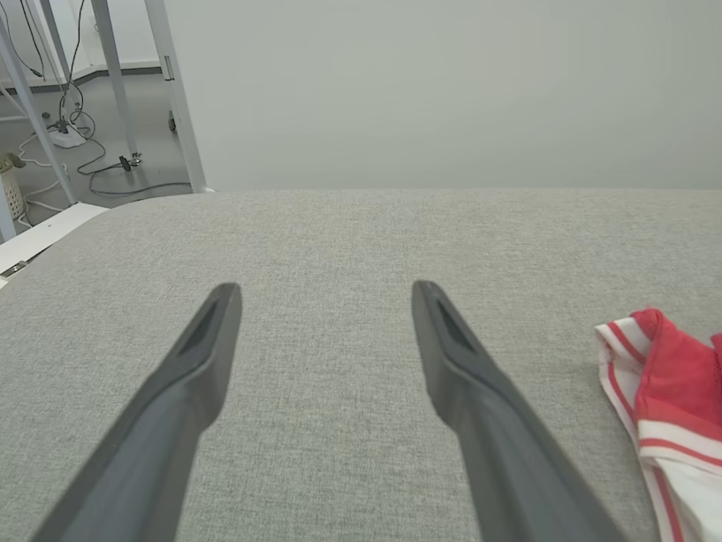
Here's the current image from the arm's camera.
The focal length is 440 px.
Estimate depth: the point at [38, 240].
The point at [38, 240] sits about 0.754m away.

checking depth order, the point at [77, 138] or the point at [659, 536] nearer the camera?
The point at [659, 536], it seems.

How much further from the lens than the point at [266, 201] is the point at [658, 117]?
0.168m farther.

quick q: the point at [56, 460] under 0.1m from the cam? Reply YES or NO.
NO

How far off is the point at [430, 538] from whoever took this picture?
I'd say 0.177m.

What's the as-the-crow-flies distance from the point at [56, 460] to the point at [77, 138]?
Roughly 1.968m in a straight line.

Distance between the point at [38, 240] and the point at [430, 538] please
roughly 0.881m

